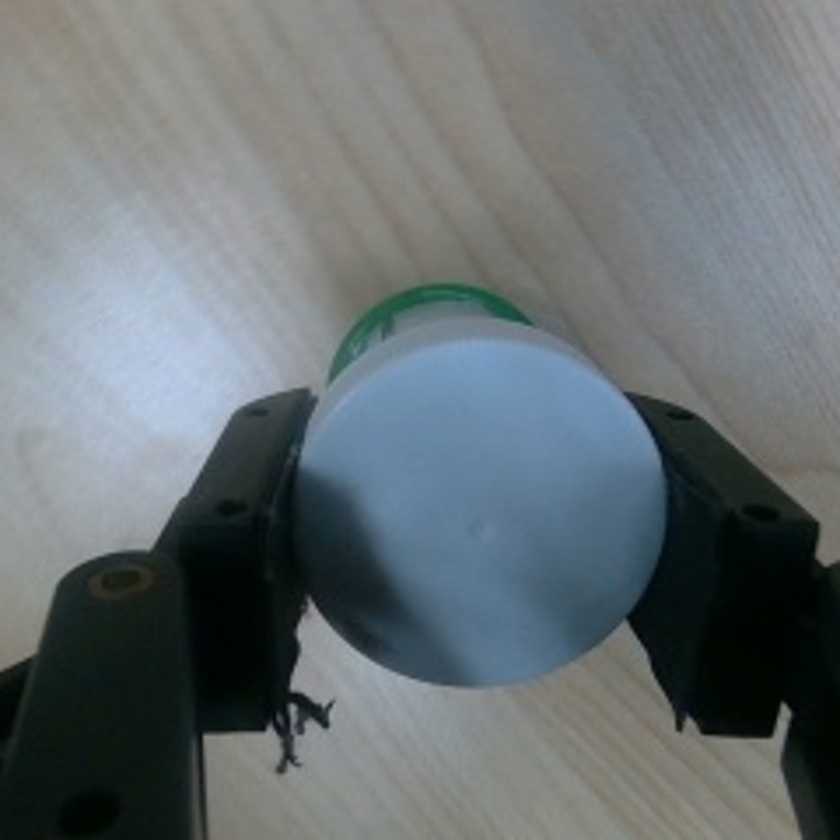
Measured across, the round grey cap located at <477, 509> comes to 4.0 centimeters.
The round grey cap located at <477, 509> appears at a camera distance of 7.9 centimeters.
